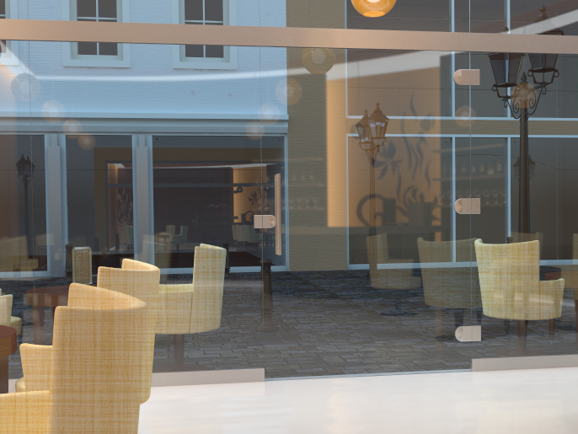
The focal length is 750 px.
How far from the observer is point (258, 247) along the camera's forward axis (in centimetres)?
558

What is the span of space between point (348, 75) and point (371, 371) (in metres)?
2.26

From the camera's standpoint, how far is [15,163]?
17.5 feet

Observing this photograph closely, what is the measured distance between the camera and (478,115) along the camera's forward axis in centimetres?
584

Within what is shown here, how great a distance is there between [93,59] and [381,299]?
9.07 feet

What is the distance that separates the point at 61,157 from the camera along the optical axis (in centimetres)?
537

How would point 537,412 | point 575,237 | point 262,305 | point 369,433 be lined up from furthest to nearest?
point 575,237
point 262,305
point 537,412
point 369,433

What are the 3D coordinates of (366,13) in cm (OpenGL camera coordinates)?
(50, 130, -485)

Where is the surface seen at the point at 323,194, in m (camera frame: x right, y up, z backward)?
(0.26, 0.17, -5.65)

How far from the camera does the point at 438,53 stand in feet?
19.0

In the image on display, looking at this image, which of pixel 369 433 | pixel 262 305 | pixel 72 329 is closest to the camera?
pixel 72 329

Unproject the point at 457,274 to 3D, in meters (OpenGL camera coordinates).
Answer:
(1.31, -0.45, -5.81)

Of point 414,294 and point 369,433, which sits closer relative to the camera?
point 369,433

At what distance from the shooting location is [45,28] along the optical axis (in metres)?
5.35

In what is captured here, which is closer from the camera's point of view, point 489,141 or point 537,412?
point 537,412

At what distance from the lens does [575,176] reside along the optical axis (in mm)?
5955

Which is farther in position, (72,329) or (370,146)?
(370,146)

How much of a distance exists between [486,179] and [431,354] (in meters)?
1.43

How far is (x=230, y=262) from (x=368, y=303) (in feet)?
3.63

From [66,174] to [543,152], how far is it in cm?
366

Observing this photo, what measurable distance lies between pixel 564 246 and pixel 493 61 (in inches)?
62.1

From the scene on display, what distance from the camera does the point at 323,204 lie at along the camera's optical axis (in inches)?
222

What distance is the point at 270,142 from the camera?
5592mm
